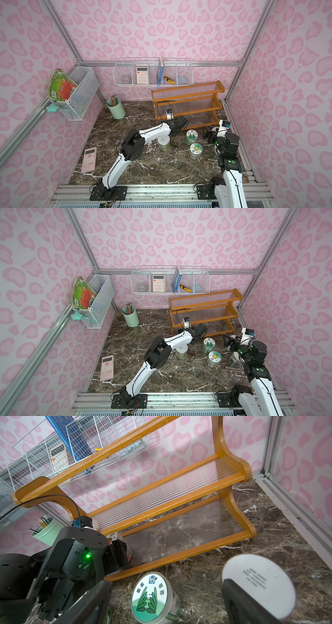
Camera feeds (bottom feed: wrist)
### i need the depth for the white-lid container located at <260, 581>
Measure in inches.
Its depth is about 6.6 inches.

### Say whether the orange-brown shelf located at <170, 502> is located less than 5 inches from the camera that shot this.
no

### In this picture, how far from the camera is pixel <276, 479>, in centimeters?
45.2 centimeters or so.

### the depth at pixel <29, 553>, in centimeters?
65.2 centimeters or so.

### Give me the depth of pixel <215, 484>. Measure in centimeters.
It's about 24.9 centimeters away.

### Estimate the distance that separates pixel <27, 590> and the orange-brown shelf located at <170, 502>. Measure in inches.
It's about 10.3 inches.

